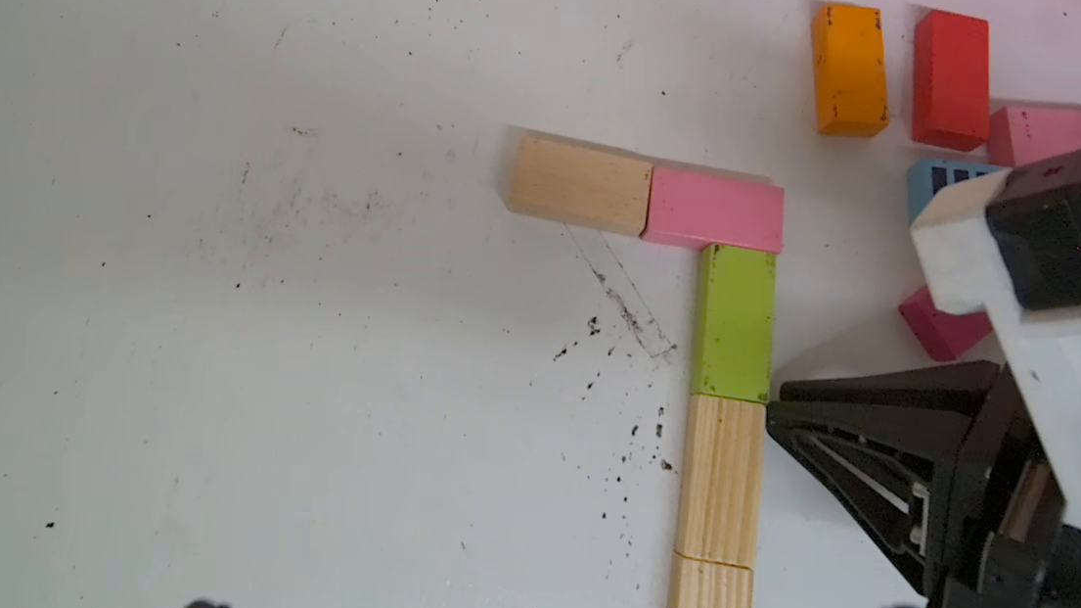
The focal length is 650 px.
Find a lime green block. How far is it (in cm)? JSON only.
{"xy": [733, 271], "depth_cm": 27.7}
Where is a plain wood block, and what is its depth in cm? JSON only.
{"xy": [576, 185], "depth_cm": 28.0}
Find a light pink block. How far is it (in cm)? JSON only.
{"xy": [707, 210], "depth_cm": 28.2}
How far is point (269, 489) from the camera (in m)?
0.26
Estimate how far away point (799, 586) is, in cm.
26.6
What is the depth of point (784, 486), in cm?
27.4
